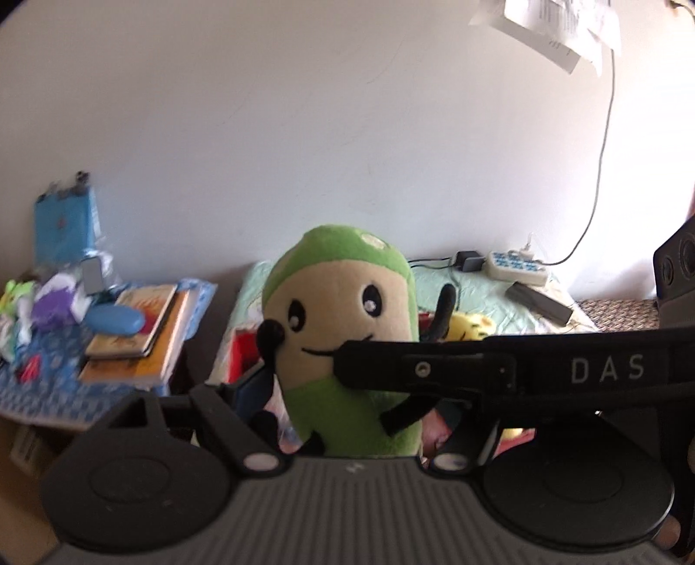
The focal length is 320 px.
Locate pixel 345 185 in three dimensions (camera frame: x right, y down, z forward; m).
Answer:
(-0.030, -0.231, 0.695)

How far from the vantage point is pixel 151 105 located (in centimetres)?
52.3

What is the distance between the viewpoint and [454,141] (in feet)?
2.18

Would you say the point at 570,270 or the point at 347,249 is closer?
the point at 347,249

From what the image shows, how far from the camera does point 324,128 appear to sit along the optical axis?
623 millimetres

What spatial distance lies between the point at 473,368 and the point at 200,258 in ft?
2.58

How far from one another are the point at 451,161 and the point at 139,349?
29.49 inches

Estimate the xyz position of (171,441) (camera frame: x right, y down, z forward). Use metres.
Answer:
(-0.044, 0.035, 0.060)

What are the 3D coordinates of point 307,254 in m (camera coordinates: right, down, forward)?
(-0.021, -0.014, 0.129)

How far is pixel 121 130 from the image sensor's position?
53.3cm

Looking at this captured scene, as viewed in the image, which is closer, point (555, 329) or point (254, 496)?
point (254, 496)

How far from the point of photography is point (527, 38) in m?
0.41

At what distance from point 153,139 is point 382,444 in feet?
2.50

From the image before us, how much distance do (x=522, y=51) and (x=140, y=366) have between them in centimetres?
103.4

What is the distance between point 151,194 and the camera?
0.63m

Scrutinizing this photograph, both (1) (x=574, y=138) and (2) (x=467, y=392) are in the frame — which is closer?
(2) (x=467, y=392)

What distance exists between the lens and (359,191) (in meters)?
0.71

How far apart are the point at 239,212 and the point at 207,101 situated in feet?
0.89

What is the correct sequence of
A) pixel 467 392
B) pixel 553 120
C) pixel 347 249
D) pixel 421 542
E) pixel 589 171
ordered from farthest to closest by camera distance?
pixel 589 171 > pixel 553 120 > pixel 347 249 > pixel 467 392 > pixel 421 542

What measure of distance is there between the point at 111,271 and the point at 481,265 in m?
0.96

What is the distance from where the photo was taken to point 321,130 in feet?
2.05

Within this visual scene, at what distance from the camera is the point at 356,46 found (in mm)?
532

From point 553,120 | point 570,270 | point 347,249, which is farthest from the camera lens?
point 570,270
